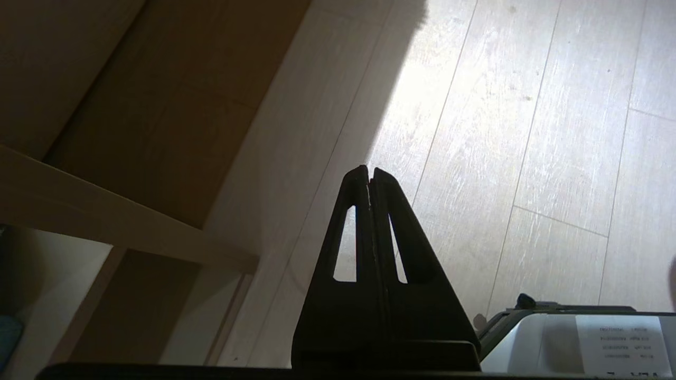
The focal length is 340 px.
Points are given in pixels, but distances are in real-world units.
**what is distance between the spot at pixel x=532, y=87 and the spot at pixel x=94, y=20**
925 millimetres

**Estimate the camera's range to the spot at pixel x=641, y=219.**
663 millimetres

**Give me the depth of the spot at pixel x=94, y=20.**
697 millimetres

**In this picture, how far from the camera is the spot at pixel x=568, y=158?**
696 millimetres

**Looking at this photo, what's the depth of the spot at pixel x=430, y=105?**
731 millimetres

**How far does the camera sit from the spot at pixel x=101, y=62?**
748 millimetres

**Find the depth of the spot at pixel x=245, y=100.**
740 millimetres

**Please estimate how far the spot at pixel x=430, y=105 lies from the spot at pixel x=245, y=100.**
396 millimetres

